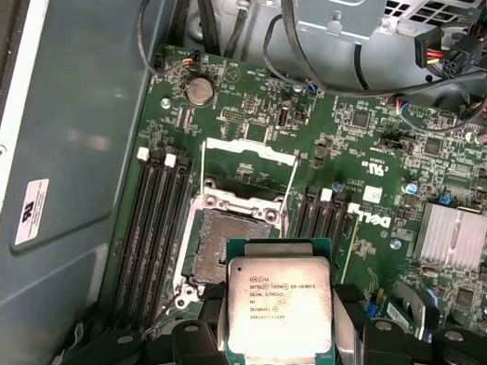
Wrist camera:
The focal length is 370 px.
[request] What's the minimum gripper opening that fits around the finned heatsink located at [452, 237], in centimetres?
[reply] It's about 4.6 centimetres across.
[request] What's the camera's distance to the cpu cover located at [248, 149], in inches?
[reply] Somewhere near 11.0 inches.
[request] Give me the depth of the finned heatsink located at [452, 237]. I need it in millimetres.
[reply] Around 267 millimetres.
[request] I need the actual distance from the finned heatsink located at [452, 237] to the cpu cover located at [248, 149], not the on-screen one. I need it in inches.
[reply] Just about 6.4 inches.
